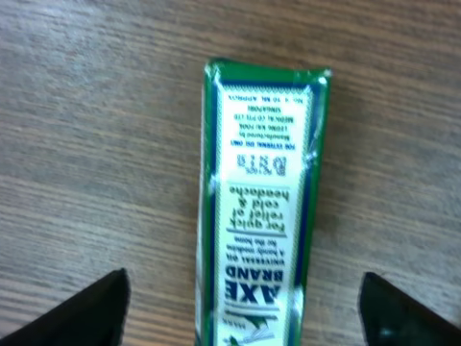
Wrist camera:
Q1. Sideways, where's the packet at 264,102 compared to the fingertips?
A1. 0.005 meters to the right.

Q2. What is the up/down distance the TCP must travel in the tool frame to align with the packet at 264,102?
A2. 0.055 meters up.

